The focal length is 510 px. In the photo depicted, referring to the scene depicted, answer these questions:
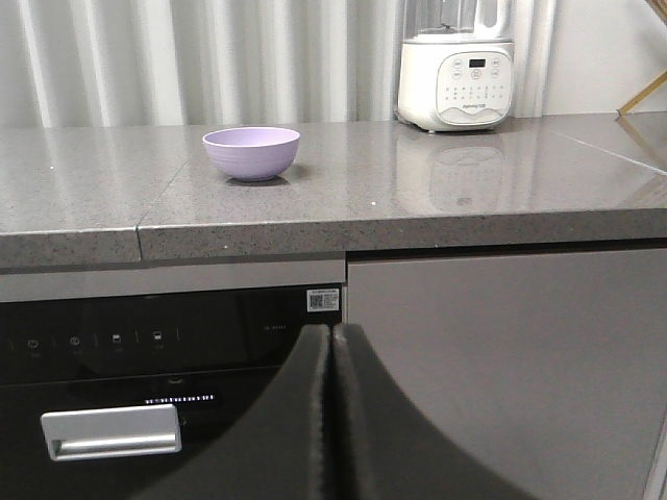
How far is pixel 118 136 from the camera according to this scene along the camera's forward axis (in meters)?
1.009

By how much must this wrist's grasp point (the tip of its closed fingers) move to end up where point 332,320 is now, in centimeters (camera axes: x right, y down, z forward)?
(0.0, 8.0, 53.0)

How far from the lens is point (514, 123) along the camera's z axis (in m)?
1.108

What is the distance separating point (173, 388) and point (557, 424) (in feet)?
1.720

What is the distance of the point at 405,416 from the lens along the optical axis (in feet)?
0.264

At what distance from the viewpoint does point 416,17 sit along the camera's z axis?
3.386ft

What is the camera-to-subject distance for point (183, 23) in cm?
108.3

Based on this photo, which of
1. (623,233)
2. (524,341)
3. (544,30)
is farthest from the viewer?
(544,30)

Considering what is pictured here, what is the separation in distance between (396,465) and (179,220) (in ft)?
1.772

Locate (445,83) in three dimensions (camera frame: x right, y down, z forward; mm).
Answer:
(204, -271, 942)

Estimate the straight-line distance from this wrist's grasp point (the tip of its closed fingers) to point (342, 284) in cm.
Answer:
50.7

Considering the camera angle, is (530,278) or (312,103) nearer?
(530,278)

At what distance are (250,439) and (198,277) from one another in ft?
1.799

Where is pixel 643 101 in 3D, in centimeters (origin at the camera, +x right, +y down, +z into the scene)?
(70.7, -30.1, 119.0)

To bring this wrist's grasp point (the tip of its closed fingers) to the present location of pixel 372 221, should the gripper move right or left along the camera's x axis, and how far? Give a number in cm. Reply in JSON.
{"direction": "right", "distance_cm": 4.4}

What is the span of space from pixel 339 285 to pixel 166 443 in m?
0.305

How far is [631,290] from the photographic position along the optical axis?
2.139 feet

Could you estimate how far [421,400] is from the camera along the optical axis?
0.710m

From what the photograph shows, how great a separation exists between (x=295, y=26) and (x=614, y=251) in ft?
2.531

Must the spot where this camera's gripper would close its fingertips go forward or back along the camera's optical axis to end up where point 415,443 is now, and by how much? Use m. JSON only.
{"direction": "back", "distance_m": 0.048}

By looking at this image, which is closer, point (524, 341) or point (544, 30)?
point (524, 341)

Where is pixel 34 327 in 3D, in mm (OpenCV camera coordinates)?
(-350, 111, 613)

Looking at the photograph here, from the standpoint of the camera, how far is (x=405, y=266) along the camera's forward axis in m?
0.619

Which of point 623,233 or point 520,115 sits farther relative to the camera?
point 520,115

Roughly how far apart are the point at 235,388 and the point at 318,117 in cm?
70.8

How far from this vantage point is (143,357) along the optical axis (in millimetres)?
634

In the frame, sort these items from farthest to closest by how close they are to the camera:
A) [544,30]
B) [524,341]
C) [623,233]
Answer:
[544,30]
[524,341]
[623,233]
